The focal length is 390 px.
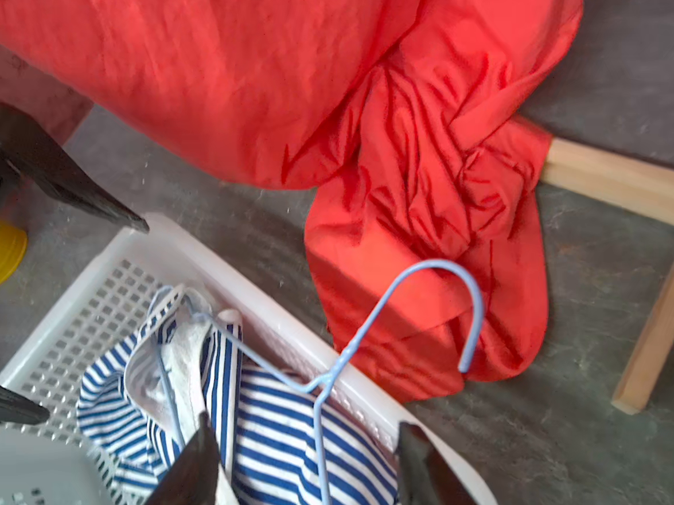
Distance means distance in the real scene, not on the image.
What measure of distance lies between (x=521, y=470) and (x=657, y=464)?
0.075 m

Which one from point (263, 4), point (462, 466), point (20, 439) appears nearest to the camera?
point (462, 466)

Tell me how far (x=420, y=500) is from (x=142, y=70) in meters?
0.235

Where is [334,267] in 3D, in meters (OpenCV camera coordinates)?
(-0.004, 0.012, 0.343)

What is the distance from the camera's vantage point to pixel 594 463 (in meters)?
0.267

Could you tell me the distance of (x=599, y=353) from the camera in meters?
0.289

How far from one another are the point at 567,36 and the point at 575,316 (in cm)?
19.4

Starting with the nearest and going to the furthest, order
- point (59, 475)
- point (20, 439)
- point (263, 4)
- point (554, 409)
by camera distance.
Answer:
point (263, 4), point (554, 409), point (20, 439), point (59, 475)

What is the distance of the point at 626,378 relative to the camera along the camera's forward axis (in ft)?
0.866

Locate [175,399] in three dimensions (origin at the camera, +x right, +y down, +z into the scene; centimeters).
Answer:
(-12.1, 10.1, 28.3)

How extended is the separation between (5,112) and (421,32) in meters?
0.308

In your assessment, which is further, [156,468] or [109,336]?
[109,336]

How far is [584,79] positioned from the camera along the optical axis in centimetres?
37.6

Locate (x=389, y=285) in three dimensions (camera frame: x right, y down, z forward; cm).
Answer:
(3.8, 2.3, 30.2)

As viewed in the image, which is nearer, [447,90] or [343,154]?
[447,90]

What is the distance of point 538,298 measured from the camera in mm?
308

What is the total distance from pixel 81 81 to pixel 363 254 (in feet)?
0.708

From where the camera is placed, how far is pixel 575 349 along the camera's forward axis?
29.4 centimetres

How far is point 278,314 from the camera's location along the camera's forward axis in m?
0.253

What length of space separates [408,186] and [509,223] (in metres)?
0.081

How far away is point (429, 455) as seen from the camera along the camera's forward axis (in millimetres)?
88

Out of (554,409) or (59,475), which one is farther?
(59,475)

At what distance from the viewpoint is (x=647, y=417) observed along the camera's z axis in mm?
269
